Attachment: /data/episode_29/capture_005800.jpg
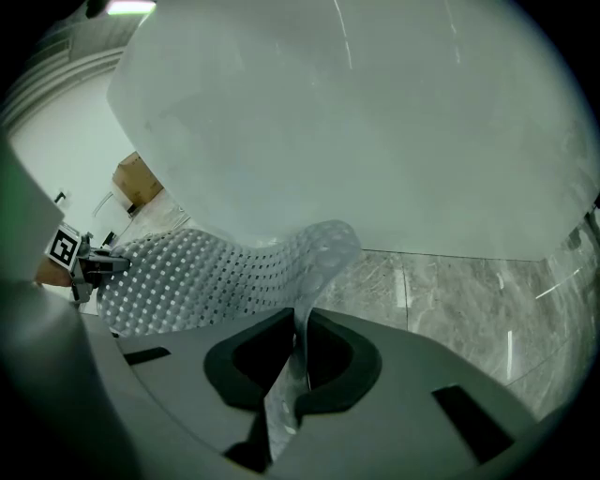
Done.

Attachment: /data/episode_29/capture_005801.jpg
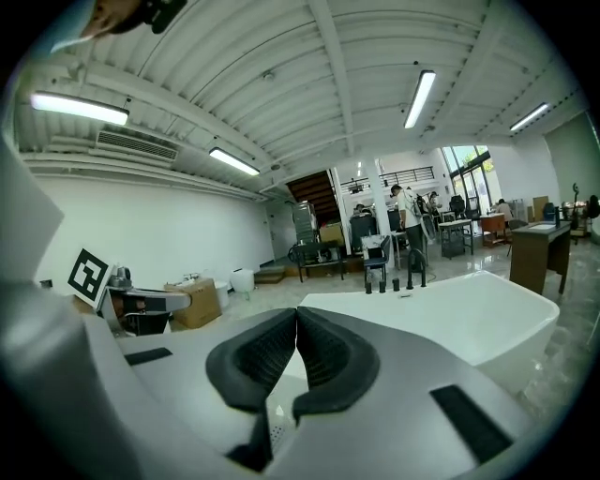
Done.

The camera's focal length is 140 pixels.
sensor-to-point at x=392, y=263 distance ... 268 centimetres
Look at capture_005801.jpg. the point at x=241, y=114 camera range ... 153 centimetres
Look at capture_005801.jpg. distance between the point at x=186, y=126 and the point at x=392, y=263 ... 435 centimetres
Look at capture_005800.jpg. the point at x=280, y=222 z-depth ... 33 centimetres
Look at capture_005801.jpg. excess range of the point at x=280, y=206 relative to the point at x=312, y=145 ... 263 centimetres
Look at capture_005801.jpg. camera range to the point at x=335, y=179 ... 349 centimetres
